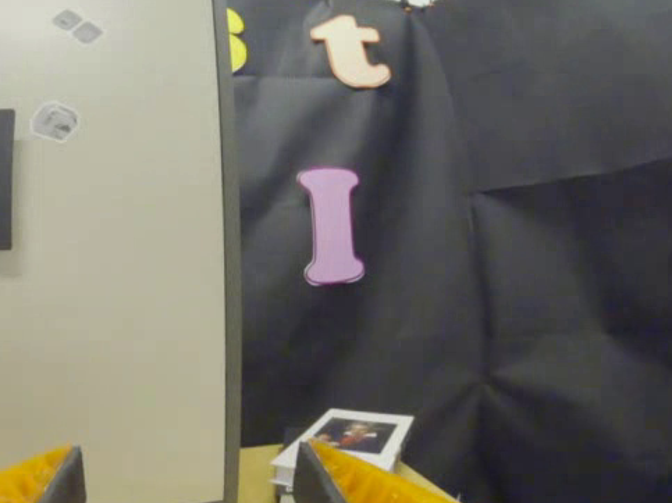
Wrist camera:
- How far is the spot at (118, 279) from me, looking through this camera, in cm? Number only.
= 37.3
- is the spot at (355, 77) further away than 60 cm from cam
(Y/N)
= Y
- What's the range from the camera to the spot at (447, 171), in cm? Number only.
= 114.7
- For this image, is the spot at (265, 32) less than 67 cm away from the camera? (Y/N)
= N
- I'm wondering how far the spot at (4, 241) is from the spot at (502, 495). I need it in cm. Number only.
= 128.1
